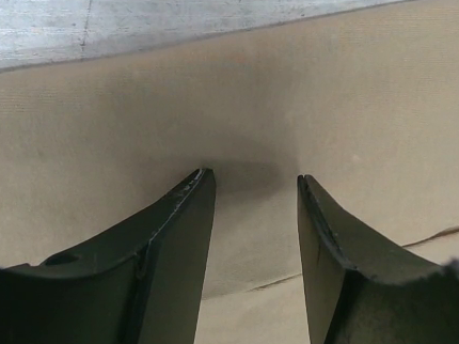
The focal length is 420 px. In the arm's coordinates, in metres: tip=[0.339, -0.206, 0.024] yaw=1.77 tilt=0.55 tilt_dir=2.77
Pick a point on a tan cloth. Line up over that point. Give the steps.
Tan cloth: at (442, 112)
Spot straight below the gripper: (246, 168)
Gap right in the picture ≈ 0.085 m
Gap up in the picture ≈ 0.013 m
Picture right, in the arm's axes = (cos(yaw), sin(yaw)) = (cos(1.77), sin(1.77)) = (-0.198, 0.980)
Picture up, in the arm's axes = (-sin(yaw), cos(yaw)) = (-0.980, -0.198)
Move = gap right · picture right + gap up · picture up = 0.085 · (-0.198, 0.980) + 0.013 · (-0.980, -0.198) = (-0.030, 0.081) m
New position = tip + move = (0.339, -0.206) + (-0.030, 0.081) = (0.309, -0.125) m
Distance to move = √((-0.030)² + 0.081²) = 0.086 m
Lined up before moving (within 0.02 m)? 0.086 ≥ 0.02, so no
